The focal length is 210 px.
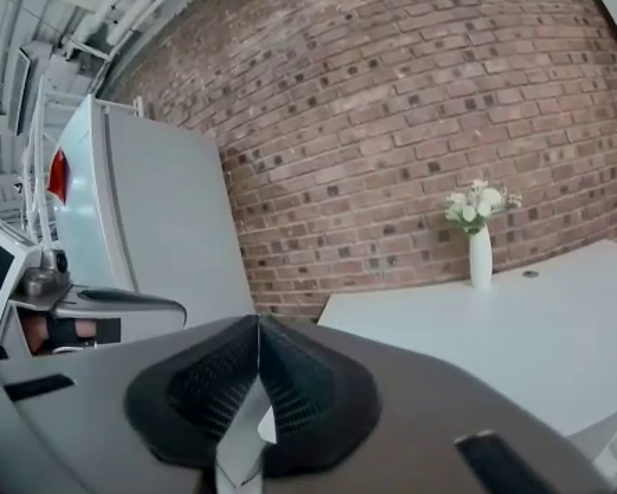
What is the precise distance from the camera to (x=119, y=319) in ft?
0.352

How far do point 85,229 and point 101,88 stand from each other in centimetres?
193.1

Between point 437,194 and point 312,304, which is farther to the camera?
point 312,304

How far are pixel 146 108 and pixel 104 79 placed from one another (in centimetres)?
81.8

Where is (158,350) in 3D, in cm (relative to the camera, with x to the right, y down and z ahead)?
(-4.9, 3.8, 5.9)

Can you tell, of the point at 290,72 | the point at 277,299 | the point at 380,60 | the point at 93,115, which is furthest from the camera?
the point at 277,299

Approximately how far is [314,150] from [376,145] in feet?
0.736

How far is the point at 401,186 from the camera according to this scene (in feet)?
2.300

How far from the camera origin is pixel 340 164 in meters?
0.737

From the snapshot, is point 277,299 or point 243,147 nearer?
point 243,147

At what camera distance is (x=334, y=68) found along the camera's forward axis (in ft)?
2.115

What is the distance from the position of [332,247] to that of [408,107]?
567 millimetres

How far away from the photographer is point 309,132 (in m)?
0.734

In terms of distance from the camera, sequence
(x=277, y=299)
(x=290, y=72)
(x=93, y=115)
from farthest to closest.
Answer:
(x=277, y=299) → (x=290, y=72) → (x=93, y=115)

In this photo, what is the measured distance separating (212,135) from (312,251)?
28.23 inches

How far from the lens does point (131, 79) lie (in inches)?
36.57

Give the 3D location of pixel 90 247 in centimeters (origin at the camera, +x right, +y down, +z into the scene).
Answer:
(-52.4, 1.9, 35.3)

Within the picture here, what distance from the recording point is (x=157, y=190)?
0.480 meters

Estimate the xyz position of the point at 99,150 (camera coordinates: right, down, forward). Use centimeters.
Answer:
(-47.1, -21.4, 30.5)

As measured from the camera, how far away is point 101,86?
971 millimetres

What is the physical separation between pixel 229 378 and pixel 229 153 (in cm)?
95.7

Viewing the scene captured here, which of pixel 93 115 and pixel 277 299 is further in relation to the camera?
pixel 277 299

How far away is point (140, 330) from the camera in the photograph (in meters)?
0.123
